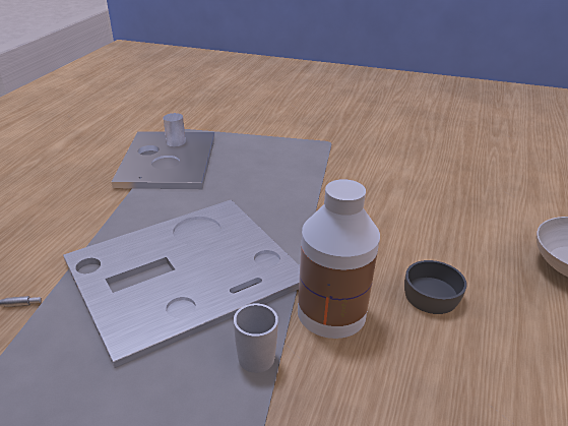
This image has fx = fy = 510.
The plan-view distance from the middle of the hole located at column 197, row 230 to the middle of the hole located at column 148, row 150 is 20.2 cm.
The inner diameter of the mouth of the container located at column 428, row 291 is 4.9 cm.
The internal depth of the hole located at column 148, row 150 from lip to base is 0.8 cm.
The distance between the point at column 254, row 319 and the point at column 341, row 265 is 8.4 cm.
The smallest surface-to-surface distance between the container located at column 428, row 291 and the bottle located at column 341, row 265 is 4.0 cm.
